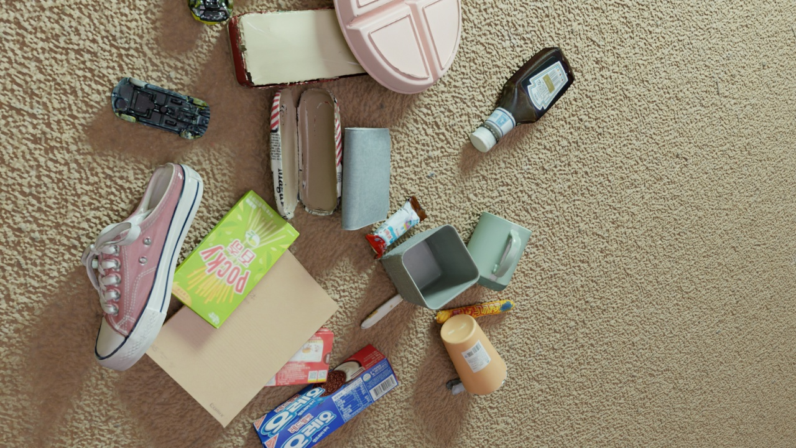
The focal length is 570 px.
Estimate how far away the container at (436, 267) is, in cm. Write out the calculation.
Edges: (396, 290), (466, 248)
Real size ≈ 11.5 cm
Size in pixels = √((466 − 396)² + (290 − 248)²) = 82 px
Distance = focal length × real size ÷ size in pixels = 570 × 11.5 ÷ 82 = 79.9 cm
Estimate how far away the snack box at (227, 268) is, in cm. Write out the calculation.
Edges: (274, 210), (188, 307)
Real size ≈ 16.1 cm
Size in pixels = √((274 − 188)² + (307 − 210)²) = 130 px
Distance = focal length × real size ÷ size in pixels = 570 × 16.1 ÷ 130 = 70.6 cm
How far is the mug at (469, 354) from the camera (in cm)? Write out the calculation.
Edges: (450, 317), (494, 390)
Real size ≈ 13.6 cm
Size in pixels = √((494 − 450)² + (390 − 317)²) = 85 px
Distance = focal length × real size ÷ size in pixels = 570 × 13.6 ÷ 85 = 91.2 cm
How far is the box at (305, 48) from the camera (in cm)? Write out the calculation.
Edges: (236, 78), (363, 68)
Real size ≈ 15.2 cm
Size in pixels = √((363 − 236)² + (78 − 68)²) = 127 px
Distance = focal length × real size ÷ size in pixels = 570 × 15.2 ÷ 127 = 68.2 cm
